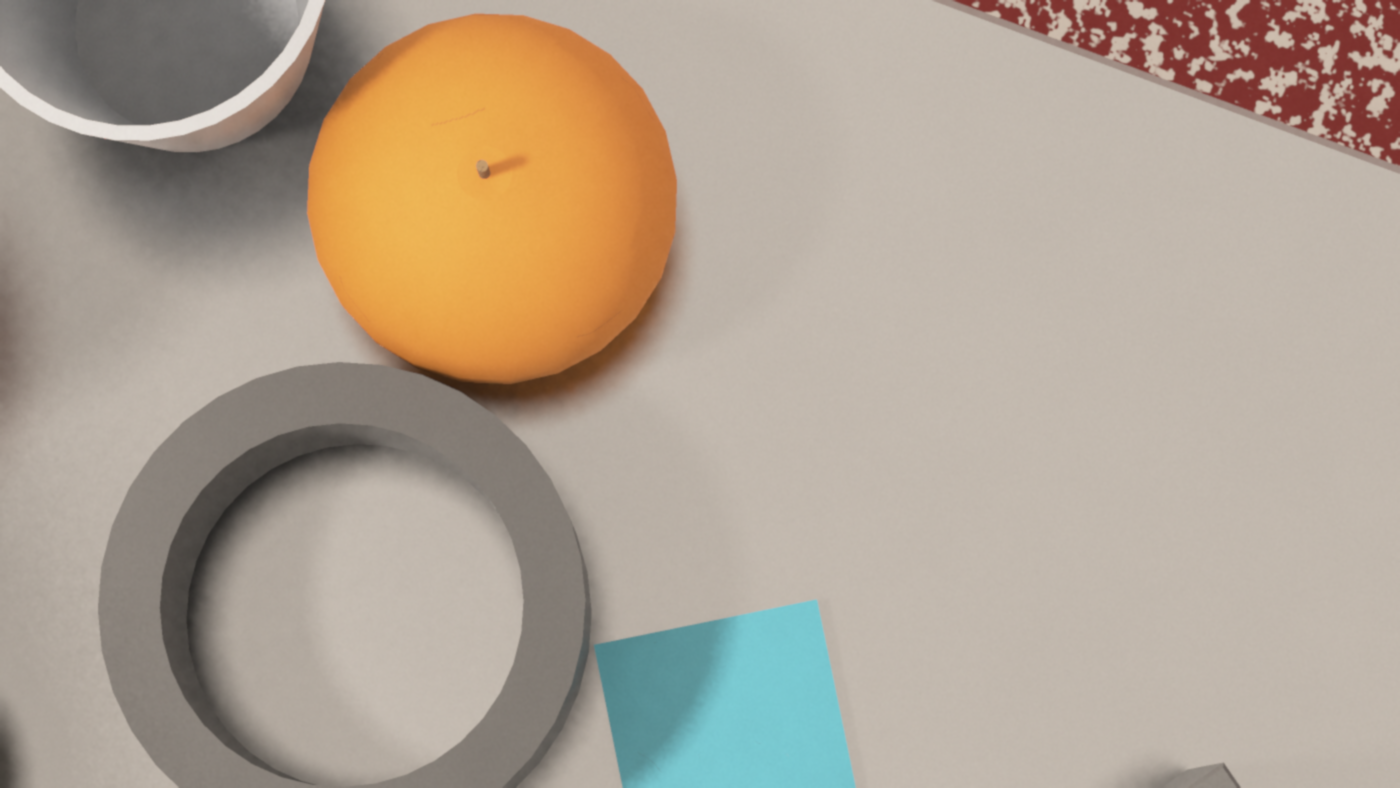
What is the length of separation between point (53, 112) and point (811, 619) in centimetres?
20.3

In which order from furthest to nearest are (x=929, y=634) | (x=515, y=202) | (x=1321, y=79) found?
(x=1321, y=79)
(x=929, y=634)
(x=515, y=202)

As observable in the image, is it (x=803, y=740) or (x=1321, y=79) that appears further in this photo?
(x=1321, y=79)

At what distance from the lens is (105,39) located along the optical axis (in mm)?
1006

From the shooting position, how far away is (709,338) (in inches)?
39.49

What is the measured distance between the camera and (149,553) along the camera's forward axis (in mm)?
951

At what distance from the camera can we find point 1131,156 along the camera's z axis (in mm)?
1007

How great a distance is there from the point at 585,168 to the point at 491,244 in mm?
25

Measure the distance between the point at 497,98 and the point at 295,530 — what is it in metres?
0.120

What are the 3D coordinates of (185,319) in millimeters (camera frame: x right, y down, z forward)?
(-114, -16, 1004)

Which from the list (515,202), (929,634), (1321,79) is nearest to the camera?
(515,202)

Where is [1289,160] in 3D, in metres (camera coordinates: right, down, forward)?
(0.131, -0.052, 1.007)

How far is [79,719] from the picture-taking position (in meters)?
0.995

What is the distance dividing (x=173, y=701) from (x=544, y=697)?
7.7cm

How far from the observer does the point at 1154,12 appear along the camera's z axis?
1.798m

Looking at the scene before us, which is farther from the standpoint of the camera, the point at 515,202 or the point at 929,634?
the point at 929,634

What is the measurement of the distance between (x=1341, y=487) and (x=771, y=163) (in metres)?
0.144

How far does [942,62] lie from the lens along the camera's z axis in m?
1.009

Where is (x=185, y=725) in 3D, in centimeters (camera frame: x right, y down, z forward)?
(-10.7, 6.9, 94.7)

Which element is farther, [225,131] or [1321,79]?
[1321,79]

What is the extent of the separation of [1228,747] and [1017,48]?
6.35 inches

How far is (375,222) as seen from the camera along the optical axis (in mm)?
939

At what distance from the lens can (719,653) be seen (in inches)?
39.07
